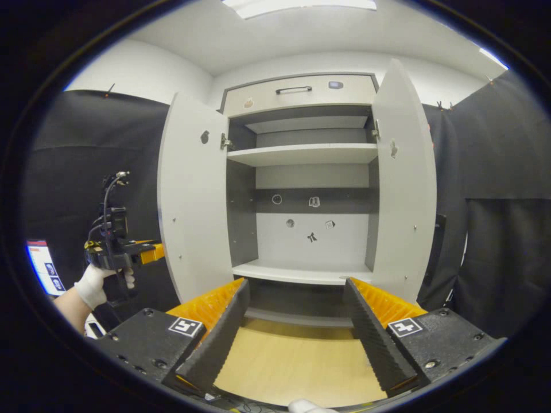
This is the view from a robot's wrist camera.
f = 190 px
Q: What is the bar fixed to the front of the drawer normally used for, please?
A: Pulling the drawer open
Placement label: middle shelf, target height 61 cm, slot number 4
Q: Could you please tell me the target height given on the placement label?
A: 61 cm
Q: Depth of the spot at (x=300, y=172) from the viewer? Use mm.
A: 825 millimeters.
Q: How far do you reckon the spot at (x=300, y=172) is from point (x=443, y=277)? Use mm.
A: Somewhere around 1243 millimeters.
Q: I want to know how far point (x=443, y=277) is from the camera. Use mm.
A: About 755 millimeters.
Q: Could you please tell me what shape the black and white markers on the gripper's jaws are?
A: The markers are square.
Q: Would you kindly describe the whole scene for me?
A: A pale cabinet with both doors open stands in a room with dark curtains on either side, seen through a wide fisheye lens. Two gripper jaws with orange and black parts reach in from the bottom of the view. On the left, a white-gloved hand holds another black device with an orange tip.
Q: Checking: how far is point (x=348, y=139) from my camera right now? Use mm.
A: Close to 720 millimeters.
